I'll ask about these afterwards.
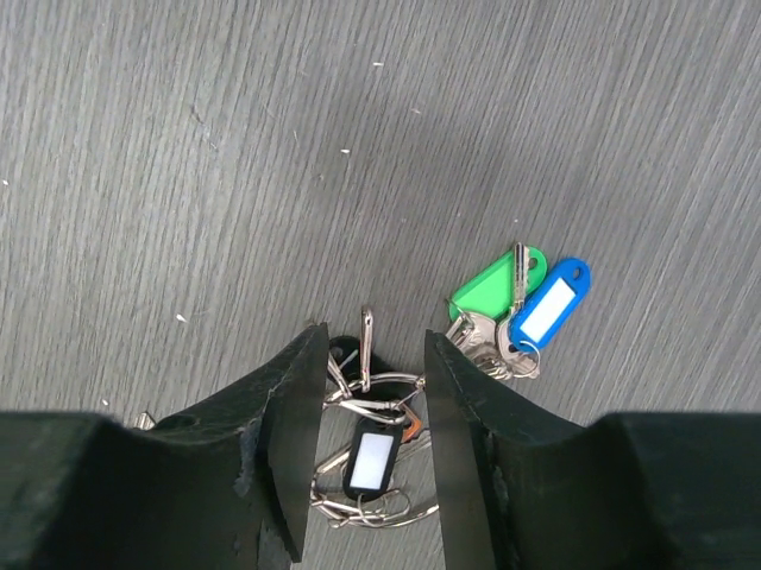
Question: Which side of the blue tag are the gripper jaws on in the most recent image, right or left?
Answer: left

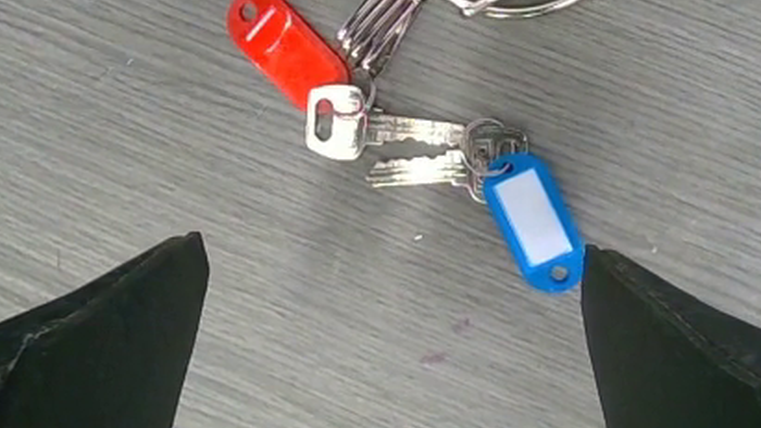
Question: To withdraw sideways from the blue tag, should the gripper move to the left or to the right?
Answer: left

